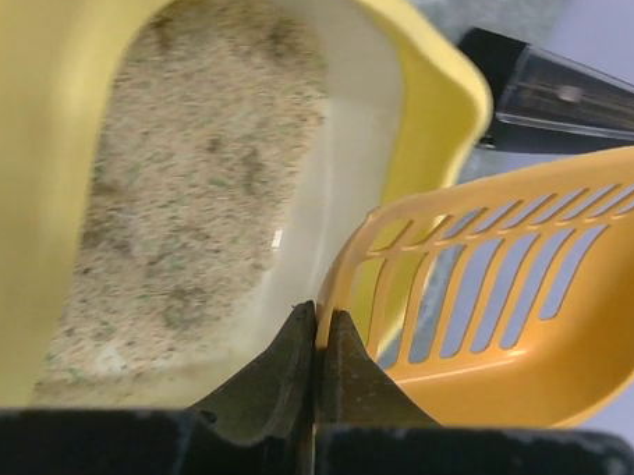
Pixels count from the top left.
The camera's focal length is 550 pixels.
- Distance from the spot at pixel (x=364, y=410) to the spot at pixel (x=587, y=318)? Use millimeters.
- About 141 millimeters.
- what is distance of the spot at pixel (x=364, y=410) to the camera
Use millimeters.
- About 79 millimeters.
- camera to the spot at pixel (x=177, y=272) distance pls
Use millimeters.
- About 368 millimeters.
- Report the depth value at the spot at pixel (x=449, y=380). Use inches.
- About 7.3 inches.
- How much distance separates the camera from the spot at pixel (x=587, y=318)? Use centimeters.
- About 18.7 centimeters.
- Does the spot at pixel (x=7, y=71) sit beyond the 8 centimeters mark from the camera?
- Yes.
